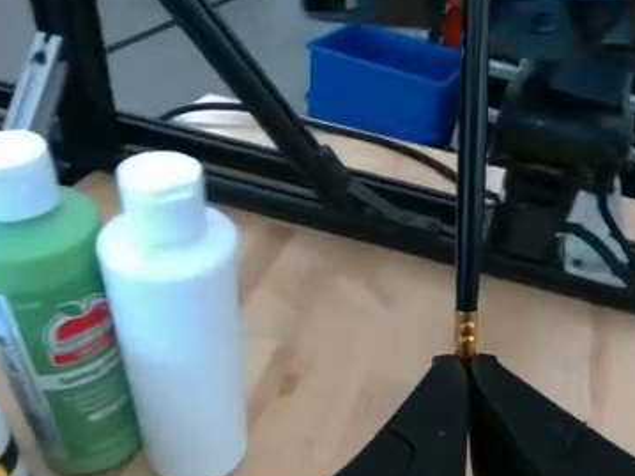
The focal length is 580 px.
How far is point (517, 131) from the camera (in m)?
0.371
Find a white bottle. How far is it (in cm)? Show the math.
Pixel: (168, 241)
Opposite edges: (113, 321), (239, 315)
Span in the image = √((239 - 113)² + (321 - 315)²) = 126 px
Actual span ≈ 4.6 cm
Depth = focal length × actual span / span in the image = 580 × 4.6 / 126 = 21.2 cm
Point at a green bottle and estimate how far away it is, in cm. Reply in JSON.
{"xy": [20, 232], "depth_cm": 19.5}
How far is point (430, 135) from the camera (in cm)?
198.3
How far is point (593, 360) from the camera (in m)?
0.388
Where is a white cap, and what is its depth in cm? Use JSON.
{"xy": [4, 161], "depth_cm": 18.6}
